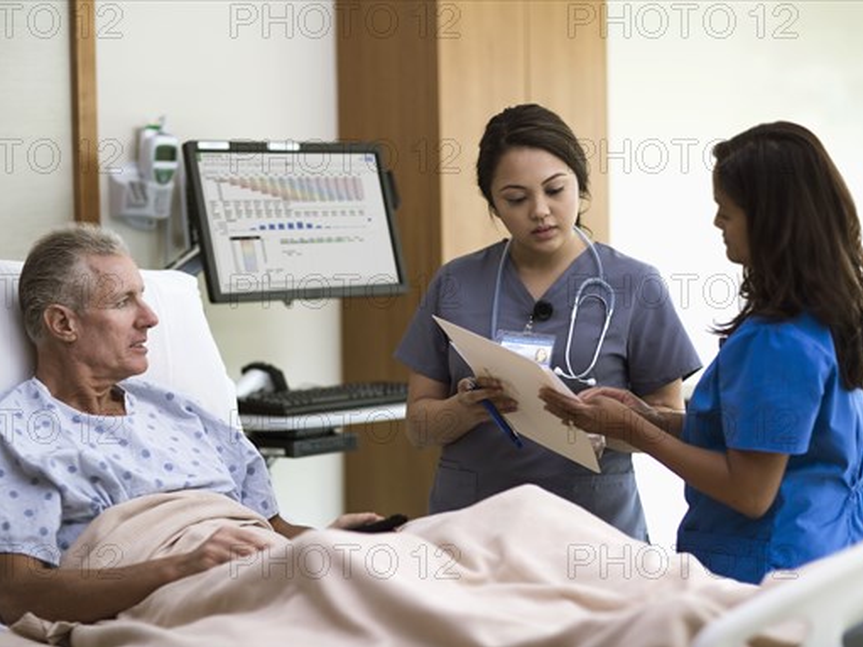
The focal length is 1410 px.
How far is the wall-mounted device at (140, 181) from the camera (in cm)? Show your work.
Edges: (160, 121), (138, 228)
Actual span ≈ 28.2 cm
Span in the image = √((160 - 138)² + (228 - 121)²) = 109 px
Depth = focal length · actual span / span in the image = 1410 · 28.2 / 109 = 364.8 cm
